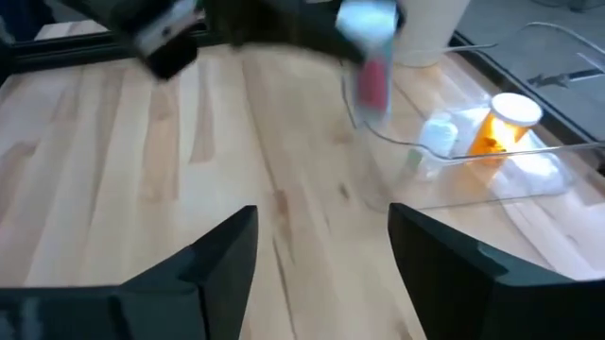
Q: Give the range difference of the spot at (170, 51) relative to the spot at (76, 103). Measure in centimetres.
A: roughly -28.4 cm
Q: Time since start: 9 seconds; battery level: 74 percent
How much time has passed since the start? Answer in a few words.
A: 9 seconds
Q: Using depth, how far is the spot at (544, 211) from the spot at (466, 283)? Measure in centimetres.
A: roughly 31.5 cm
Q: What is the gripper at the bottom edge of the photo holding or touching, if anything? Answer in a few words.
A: Nothing; its jaws are empty.
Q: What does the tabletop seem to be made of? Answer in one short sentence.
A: The tabletop seems to be made of wood.
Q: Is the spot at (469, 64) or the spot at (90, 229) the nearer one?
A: the spot at (90, 229)
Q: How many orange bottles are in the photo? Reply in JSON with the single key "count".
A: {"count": 1}
